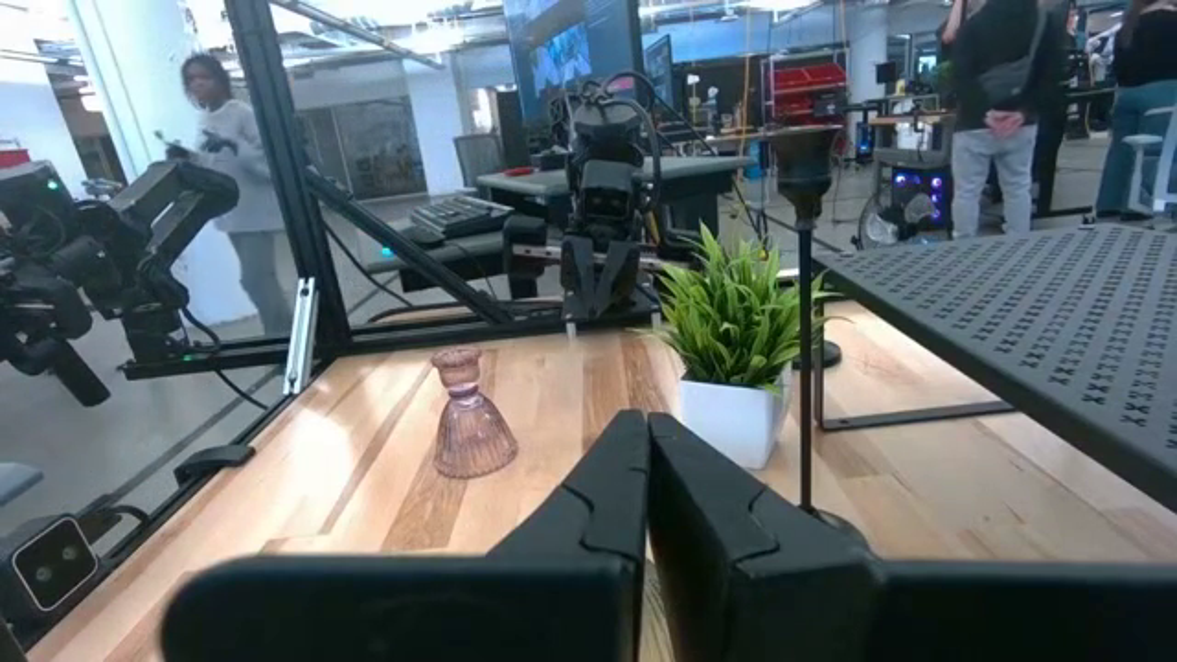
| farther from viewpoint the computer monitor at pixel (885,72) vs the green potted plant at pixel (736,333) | the computer monitor |
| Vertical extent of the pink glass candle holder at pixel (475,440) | 8 cm |
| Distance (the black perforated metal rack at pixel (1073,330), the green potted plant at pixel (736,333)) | 17 cm |
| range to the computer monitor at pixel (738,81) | 349 cm |
